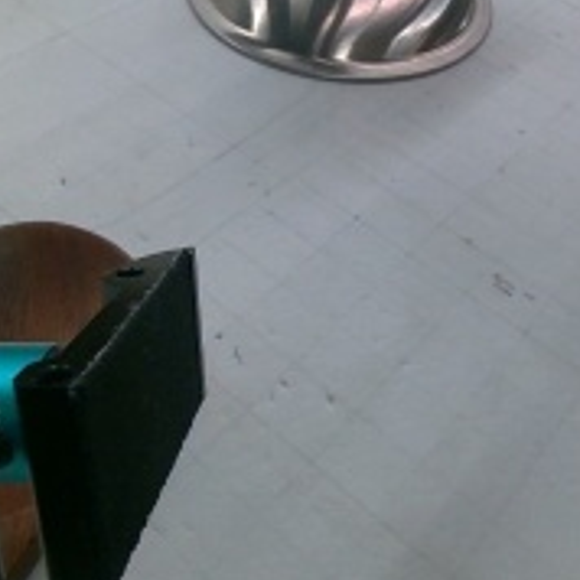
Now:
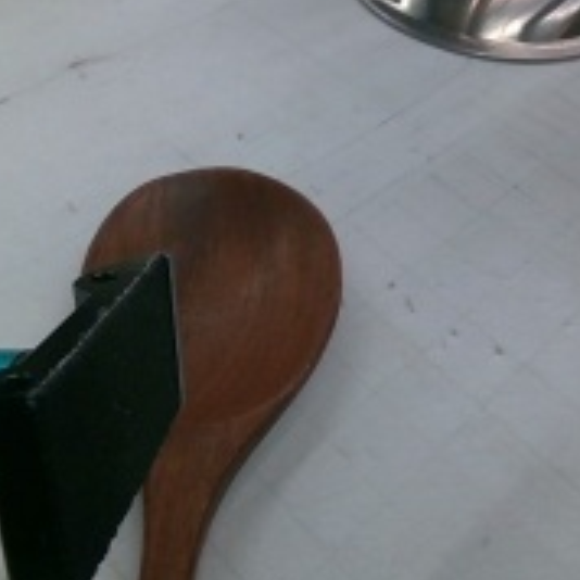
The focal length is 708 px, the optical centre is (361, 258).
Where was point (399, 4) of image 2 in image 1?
[245, 27]
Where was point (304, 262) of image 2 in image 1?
hidden
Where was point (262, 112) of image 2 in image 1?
[89, 152]
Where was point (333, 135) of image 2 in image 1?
[166, 173]
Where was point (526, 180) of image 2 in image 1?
[368, 210]
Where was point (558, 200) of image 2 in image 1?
[401, 228]
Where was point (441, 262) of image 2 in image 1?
[274, 306]
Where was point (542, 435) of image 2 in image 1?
[372, 487]
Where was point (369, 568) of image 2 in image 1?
out of view
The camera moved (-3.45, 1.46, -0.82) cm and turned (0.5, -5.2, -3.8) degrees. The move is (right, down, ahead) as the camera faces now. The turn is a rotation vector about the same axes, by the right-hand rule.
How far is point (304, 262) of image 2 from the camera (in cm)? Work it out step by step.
Same point in image 1: hidden, so can't triangulate
Estimated depth ≈ 21.5 cm
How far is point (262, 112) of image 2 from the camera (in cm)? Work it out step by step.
Same point in image 1: (89, 152)
Lens distortion: small
Corrected for the turn = (89, 152) rotated by (-0.5, 5.2, 3.8) degrees = (168, 146)
Shift in x = 168 - 262 = -94 px
Pixels from centre = 168 - 361 = -193 px
Depth = (focal length · move right - pixels from centre · move ahead) / shift = (708 · (-3.45) - (-193) · (-0.82)) / (-94) = (-2442.6 - 158.26) / (-94) = -2600.86 / (-94) = 27.7 cm
